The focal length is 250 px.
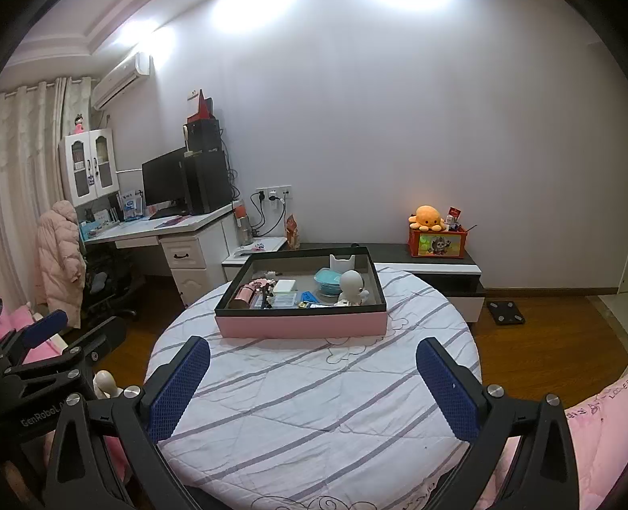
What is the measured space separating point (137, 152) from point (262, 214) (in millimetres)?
1398

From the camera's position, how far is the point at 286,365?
334 millimetres

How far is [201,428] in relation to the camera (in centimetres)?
22.7

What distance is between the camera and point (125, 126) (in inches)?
62.27

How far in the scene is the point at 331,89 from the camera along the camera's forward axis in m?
1.235

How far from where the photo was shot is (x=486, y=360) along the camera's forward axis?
39.04 inches

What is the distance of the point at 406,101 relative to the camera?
1168 millimetres

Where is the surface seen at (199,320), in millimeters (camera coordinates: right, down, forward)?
(-229, 127, 443)

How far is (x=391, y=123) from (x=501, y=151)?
2.411 feet

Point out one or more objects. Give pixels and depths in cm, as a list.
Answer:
- white figurine (351, 286): 42.0 cm
- plush octopus (429, 219): 122.3 cm
- white holder (341, 262): 51.7 cm
- low dark cabinet (435, 272): 115.2 cm
- teal round container (326, 282): 47.6 cm
- round table (317, 396): 27.7 cm

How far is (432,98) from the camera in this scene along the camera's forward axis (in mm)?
1119

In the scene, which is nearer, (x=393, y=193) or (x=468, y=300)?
(x=468, y=300)

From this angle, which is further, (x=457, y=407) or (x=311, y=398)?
(x=311, y=398)

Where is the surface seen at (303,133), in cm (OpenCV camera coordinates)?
(-6.3, -74.3, 138.5)

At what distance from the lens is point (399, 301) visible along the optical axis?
0.447m

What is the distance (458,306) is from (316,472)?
4.192 ft

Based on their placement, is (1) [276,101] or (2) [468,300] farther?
(1) [276,101]

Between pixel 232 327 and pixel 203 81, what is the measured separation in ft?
5.944
